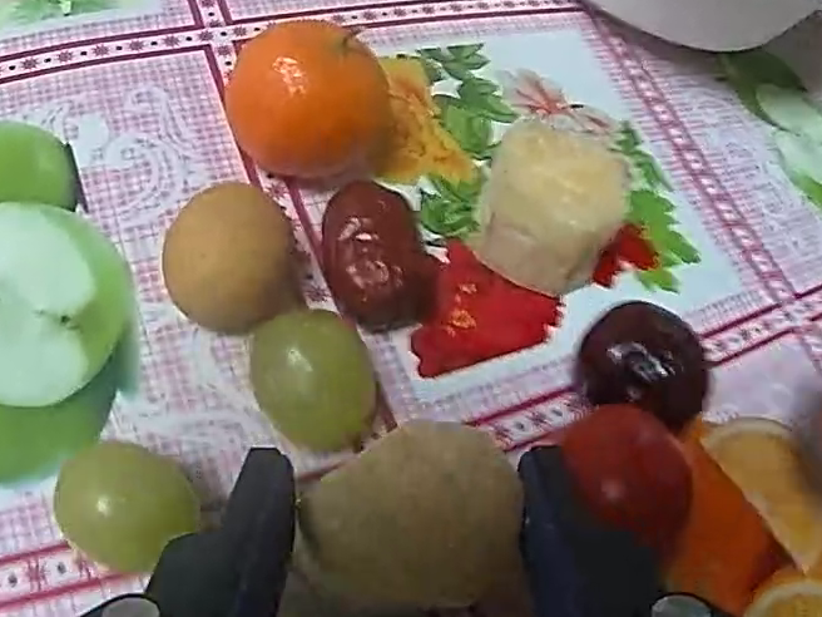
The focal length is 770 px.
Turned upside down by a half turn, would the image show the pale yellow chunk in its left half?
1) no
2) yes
2

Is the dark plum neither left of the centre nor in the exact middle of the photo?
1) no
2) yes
2

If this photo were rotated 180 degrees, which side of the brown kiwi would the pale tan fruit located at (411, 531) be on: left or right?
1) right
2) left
2

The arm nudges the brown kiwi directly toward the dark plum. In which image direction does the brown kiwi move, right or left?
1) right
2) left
1

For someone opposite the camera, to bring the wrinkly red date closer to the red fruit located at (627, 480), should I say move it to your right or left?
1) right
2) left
2

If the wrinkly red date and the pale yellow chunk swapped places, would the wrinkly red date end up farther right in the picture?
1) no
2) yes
2

